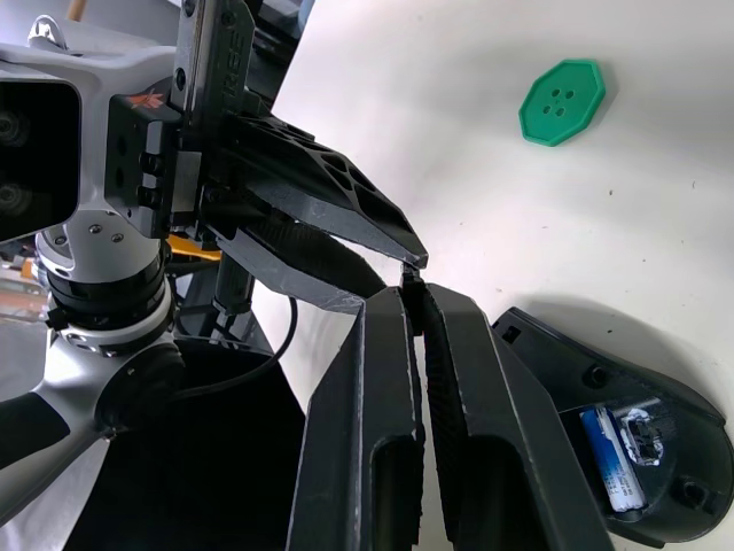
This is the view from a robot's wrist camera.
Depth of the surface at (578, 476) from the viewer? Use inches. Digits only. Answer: 2.2
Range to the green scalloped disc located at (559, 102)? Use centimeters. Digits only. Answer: 23.1
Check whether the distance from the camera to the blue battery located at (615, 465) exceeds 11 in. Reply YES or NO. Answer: NO.
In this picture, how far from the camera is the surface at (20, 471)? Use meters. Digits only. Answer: 0.270
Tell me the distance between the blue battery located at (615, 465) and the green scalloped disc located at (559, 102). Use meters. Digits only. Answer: 0.173
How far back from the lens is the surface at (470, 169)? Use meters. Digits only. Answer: 0.280
